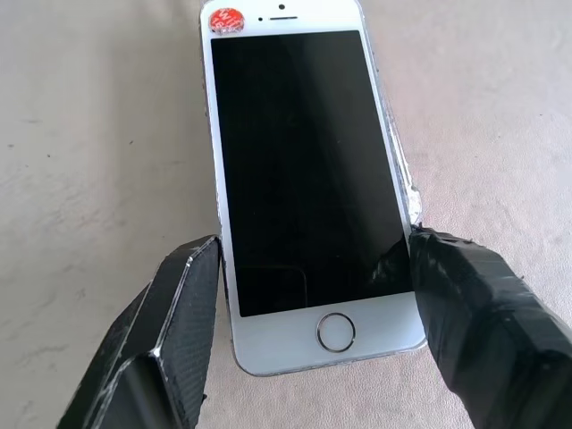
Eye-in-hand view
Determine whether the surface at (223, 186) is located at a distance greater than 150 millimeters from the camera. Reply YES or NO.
NO
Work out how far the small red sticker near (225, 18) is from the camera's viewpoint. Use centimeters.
11.8
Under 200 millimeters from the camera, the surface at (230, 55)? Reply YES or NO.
YES
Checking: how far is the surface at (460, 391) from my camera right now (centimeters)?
7.1
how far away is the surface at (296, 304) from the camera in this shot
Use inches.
3.8
